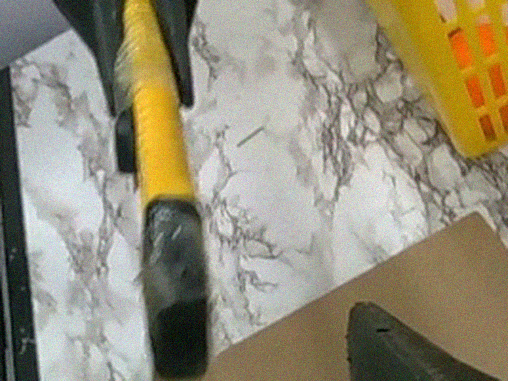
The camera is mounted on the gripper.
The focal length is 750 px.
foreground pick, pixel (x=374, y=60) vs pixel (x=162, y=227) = pixel (x=162, y=227)
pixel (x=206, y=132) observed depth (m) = 0.684
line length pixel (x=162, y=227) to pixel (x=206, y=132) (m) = 0.569
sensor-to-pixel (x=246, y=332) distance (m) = 0.563
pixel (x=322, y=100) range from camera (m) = 0.652
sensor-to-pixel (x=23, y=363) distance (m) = 0.630
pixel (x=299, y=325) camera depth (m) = 0.480
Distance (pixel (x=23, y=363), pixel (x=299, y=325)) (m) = 0.280
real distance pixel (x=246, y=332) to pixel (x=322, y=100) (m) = 0.214
